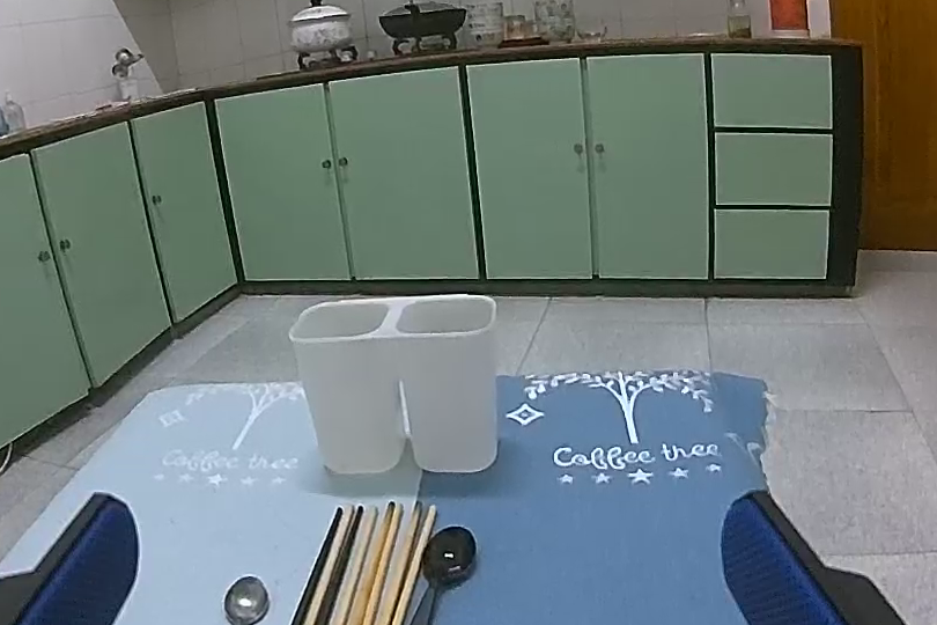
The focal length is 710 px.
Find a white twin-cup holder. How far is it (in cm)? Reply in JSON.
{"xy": [381, 365], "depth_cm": 51.5}
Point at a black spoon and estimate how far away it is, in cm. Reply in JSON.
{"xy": [451, 548], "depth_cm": 44.3}
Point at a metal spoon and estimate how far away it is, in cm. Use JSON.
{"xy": [245, 600], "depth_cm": 41.5}
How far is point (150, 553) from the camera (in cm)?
47.6
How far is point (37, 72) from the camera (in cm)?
218.5
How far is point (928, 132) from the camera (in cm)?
210.0
